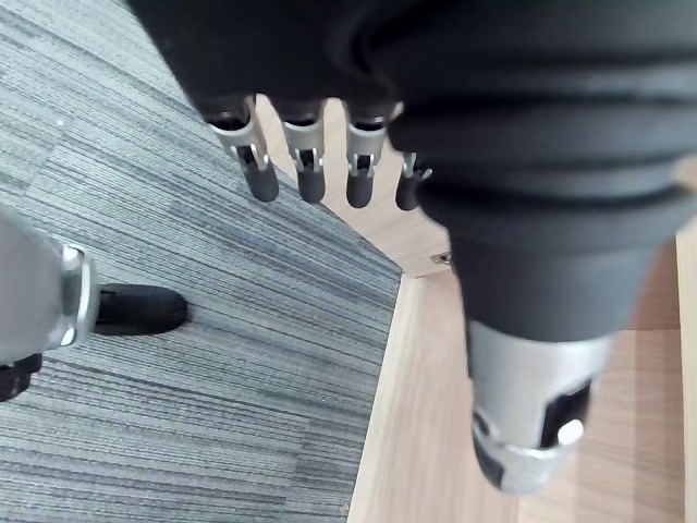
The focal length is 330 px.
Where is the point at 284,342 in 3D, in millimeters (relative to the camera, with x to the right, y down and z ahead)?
(-123, 123, 551)

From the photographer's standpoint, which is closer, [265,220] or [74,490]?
[74,490]

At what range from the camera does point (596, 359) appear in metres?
0.052

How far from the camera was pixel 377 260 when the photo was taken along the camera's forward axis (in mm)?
673

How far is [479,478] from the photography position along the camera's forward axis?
2.043 ft

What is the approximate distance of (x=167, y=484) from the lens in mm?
441

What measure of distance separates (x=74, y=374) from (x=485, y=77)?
0.548 meters

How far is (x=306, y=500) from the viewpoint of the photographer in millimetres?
530

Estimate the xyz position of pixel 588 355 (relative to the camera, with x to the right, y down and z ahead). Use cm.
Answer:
(3.5, 1.3, 5.0)

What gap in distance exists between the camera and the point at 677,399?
0.527m

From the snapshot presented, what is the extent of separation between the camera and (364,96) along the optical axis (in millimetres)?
65

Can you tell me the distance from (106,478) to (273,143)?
1.622ft

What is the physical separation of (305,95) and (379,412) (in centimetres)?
61.0

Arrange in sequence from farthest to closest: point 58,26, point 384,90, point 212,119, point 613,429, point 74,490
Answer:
point 613,429
point 58,26
point 74,490
point 212,119
point 384,90

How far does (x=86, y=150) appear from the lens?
45.8cm

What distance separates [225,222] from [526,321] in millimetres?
548

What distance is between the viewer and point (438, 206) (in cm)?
5.5

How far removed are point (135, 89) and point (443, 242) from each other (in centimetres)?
52.4

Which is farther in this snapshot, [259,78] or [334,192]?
[334,192]

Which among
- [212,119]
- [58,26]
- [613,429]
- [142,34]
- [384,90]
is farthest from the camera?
[613,429]

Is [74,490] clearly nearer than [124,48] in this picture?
Yes

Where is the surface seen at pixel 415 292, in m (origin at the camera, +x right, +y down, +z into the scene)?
(0.113, 0.046, 0.649)

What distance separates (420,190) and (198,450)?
54.3 cm
